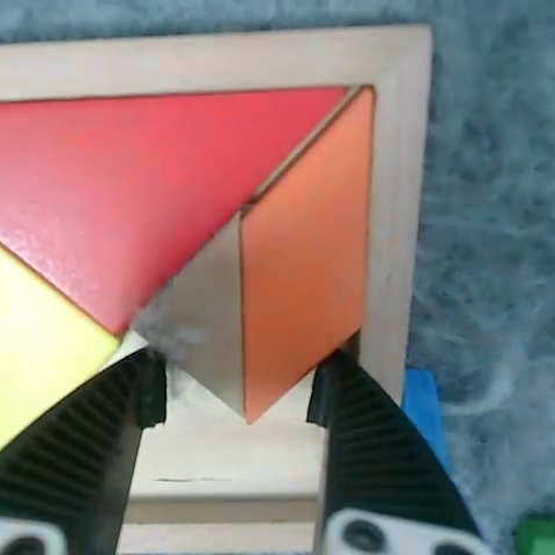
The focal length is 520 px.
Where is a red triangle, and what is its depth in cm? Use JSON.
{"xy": [104, 191], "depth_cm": 11.5}
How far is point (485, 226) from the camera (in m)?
0.117
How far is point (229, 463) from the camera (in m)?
0.139
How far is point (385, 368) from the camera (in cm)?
12.5
